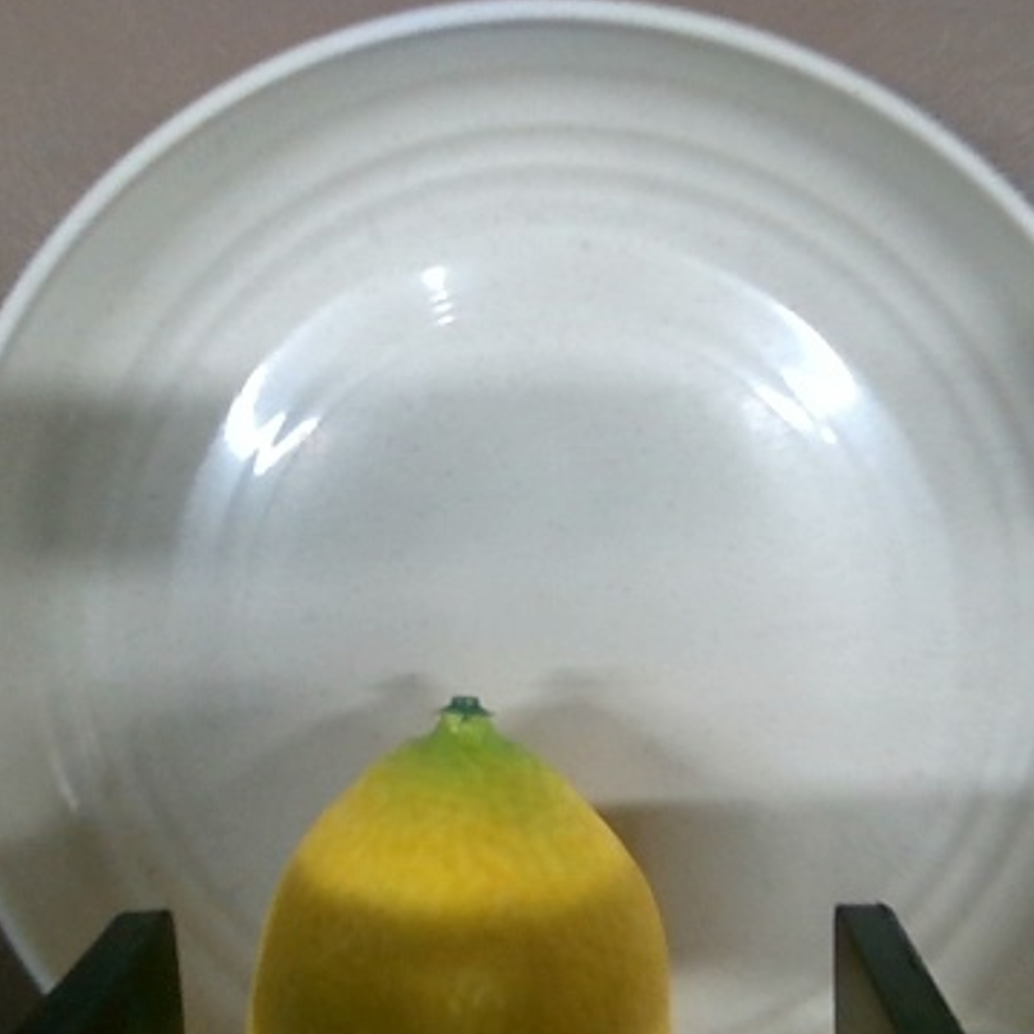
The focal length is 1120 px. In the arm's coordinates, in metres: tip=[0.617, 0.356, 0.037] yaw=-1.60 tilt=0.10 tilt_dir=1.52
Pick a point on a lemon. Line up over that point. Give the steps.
Lemon: at (465, 977)
Where the gripper would land: (509, 922)
Gap right in the image ≈ -0.002 m
Gap up in the image ≈ 0.006 m, after correcting for the viewing angle (in raw pixels, the point is below the landing spot)
Image right, in the arm's axes = (cos(yaw), sin(yaw)) = (cos(-1.60), sin(-1.60)) = (-0.029, -1.000)
Image up, in the arm's axes = (-sin(yaw), cos(yaw)) = (1.000, -0.029)
Move = gap right × image right + gap up × image up = -0.002 × (-0.029, -1.000) + 0.006 × (1.000, -0.029) = (0.006, 0.002) m
Target = tip + move = (0.617, 0.356) + (0.006, 0.002) = (0.623, 0.358) m
Distance to move = √(0.006² + 0.002²) = 0.006 m
Already lined up (within 0.02 m)? 0.006 < 0.02, so yes
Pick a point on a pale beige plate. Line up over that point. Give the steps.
Pale beige plate: at (606, 485)
Where the gripper would land: (509, 922)
Gap right in the image ≈ 0.012 m
Gap up in the image ≈ 0.062 m
Image right, in the arm's axes = (cos(yaw), sin(yaw)) = (cos(-1.60), sin(-1.60)) = (-0.029, -1.000)
Image up, in the arm's axes = (-sin(yaw), cos(yaw)) = (1.000, -0.029)
Move = gap right × image right + gap up × image up = 0.012 × (-0.029, -1.000) + 0.062 × (1.000, -0.029) = (0.062, -0.014) m
Target = tip + move = (0.617, 0.356) + (0.062, -0.014) = (0.679, 0.342) m
Distance to move = √(0.062² + (-0.014)²) = 0.064 m
Already lined up (within 0.02 m)? 0.064 ≥ 0.02, so no
